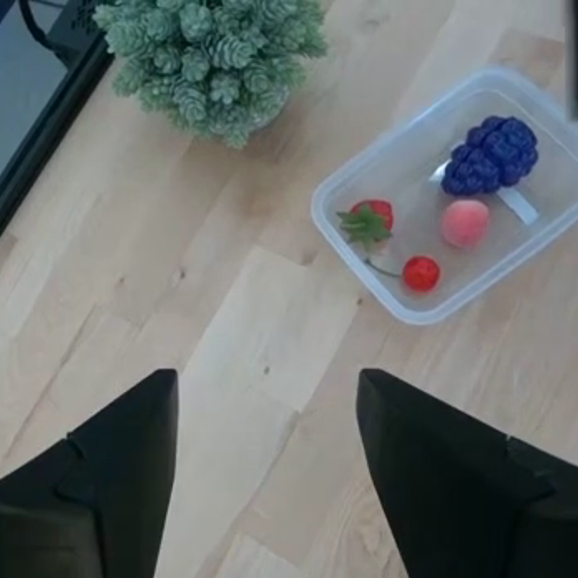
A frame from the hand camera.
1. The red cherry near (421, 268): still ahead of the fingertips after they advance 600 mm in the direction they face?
Nope.
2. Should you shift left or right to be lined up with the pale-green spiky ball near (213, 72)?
Left.
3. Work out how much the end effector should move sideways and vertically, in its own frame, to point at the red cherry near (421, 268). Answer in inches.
Right by 4.9 in, down by 1.9 in.
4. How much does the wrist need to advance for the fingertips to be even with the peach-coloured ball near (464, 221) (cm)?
Around 26.9 cm.
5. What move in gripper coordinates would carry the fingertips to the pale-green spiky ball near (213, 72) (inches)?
Left by 0.7 in, up by 3.1 in, forward by 11.2 in.
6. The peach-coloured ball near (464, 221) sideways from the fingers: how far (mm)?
Right by 154 mm.
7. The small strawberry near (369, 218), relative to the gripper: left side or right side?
Right.
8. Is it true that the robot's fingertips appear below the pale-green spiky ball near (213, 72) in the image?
Yep.
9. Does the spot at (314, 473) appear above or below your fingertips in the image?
Below.
